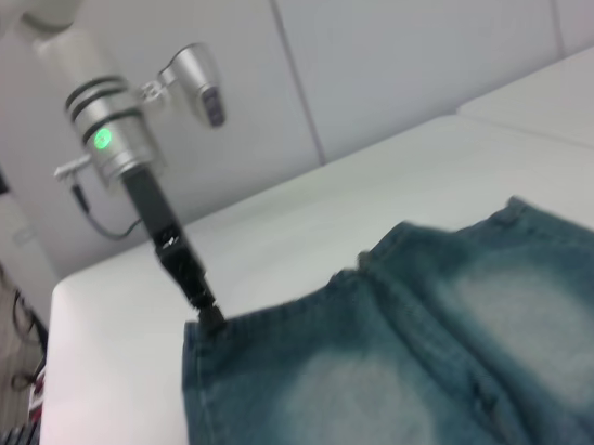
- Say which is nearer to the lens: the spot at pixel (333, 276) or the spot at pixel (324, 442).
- The spot at pixel (324, 442).
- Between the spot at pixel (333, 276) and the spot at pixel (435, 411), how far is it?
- Around 0.207 m.
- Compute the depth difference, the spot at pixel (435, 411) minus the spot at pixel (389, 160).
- Around -0.450 m.
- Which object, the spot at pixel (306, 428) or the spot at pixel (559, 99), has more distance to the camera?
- The spot at pixel (559, 99).
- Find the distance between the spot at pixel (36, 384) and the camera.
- Around 2.289 m.
